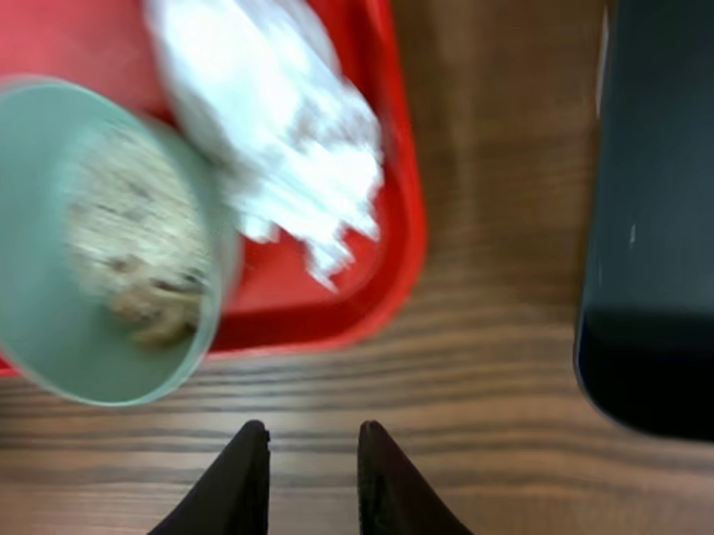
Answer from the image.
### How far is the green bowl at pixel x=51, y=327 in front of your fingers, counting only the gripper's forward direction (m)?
0.101 metres

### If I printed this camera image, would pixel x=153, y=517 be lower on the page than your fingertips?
yes

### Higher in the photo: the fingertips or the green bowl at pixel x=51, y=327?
the green bowl at pixel x=51, y=327

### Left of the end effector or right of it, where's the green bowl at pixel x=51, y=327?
left

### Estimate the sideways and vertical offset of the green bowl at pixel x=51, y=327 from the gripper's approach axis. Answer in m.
0.111 metres to the left; 0.037 metres down

